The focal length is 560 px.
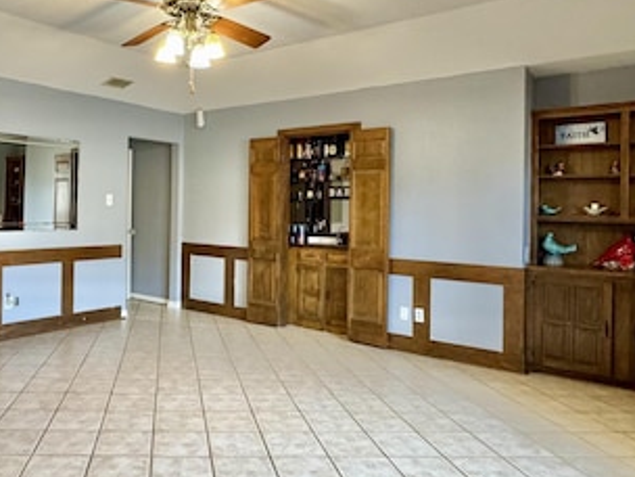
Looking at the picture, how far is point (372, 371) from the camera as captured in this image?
4.85 m

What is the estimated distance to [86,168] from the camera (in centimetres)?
561

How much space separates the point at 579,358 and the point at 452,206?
151 centimetres

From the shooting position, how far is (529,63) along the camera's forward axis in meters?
4.96

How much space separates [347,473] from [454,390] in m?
1.78

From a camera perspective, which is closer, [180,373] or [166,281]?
[180,373]

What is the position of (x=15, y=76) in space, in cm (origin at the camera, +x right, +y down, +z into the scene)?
(-282, -152, 469)

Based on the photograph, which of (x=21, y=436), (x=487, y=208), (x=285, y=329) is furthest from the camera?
(x=285, y=329)

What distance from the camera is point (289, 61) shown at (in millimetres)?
5203

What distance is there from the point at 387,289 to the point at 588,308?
5.08ft

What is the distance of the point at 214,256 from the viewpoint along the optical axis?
675cm

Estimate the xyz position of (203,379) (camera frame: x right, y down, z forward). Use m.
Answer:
(-0.89, 1.06, 4.23)

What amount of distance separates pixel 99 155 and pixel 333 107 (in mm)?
2555

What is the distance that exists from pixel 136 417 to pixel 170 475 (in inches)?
31.2

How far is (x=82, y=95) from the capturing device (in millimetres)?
5475

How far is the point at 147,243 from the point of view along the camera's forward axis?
291 inches

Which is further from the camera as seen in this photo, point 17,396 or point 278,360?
point 278,360

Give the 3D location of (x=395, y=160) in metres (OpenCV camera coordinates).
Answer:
(0.67, -0.76, 5.62)

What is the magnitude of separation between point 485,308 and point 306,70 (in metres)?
2.64

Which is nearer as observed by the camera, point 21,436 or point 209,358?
point 21,436

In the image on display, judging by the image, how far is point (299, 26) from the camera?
436 cm

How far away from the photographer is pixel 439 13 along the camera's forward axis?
425 cm

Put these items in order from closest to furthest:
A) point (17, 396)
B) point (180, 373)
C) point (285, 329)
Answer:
point (17, 396) < point (180, 373) < point (285, 329)
